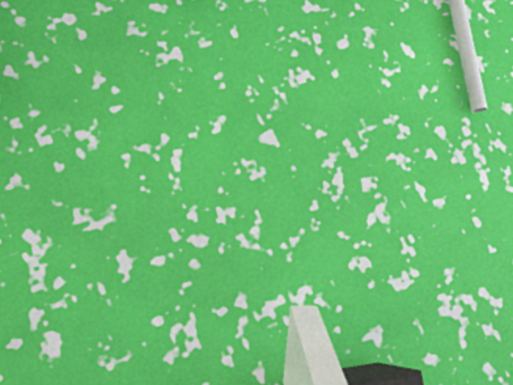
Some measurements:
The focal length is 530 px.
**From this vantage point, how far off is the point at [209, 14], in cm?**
18.4 centimetres

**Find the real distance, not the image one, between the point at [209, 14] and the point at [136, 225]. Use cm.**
7.8 centimetres

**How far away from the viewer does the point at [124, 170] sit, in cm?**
16.3 centimetres

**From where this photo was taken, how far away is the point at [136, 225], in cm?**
16.1 centimetres

